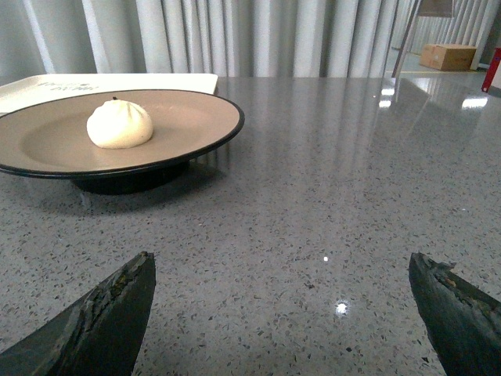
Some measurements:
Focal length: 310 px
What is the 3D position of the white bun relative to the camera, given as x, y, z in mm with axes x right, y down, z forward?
(-115, -59, 272)

